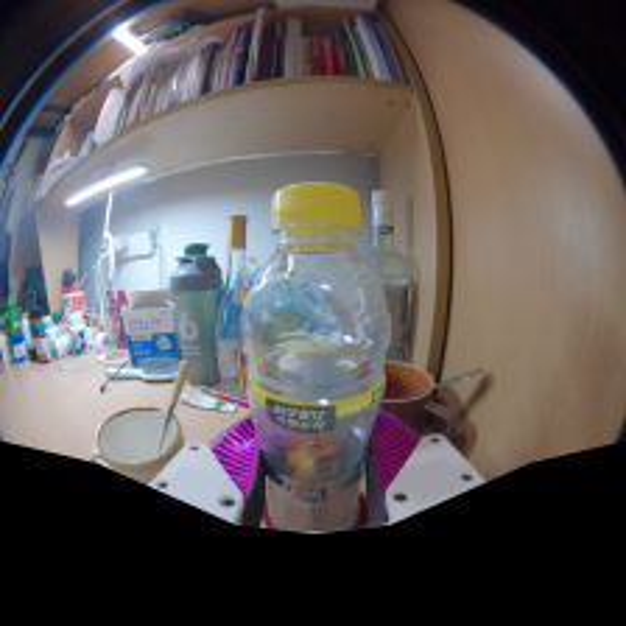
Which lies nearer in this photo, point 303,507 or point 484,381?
point 303,507

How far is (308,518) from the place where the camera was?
0.095m

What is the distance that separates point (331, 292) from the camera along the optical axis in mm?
78

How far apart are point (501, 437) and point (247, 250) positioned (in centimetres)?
63.9

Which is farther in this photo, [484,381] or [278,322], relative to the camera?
[484,381]

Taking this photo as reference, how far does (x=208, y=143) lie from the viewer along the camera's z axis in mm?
364

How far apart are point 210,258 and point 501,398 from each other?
433 mm

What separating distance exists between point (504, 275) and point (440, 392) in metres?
0.176

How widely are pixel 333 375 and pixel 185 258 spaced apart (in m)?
0.386

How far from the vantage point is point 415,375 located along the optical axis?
0.261 m

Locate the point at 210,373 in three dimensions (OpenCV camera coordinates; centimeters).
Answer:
(-17.7, 10.5, 38.3)

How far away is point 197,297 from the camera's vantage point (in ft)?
1.166

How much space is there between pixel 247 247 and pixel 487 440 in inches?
24.90

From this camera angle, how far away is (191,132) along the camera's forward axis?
0.990 feet

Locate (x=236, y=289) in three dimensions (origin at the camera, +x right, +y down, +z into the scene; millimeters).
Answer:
(-120, -34, 359)

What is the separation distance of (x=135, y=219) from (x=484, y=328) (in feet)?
3.013

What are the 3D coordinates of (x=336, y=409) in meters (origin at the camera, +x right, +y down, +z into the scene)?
(0.008, 0.033, 0.078)

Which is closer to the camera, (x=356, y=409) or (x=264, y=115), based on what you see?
(x=356, y=409)

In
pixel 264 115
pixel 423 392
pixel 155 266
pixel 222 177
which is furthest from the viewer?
pixel 155 266

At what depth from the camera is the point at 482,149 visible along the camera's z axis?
0.148 meters

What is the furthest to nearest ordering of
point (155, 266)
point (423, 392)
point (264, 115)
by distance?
point (155, 266) > point (264, 115) > point (423, 392)

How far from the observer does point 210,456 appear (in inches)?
3.24

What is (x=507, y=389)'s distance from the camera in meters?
0.146
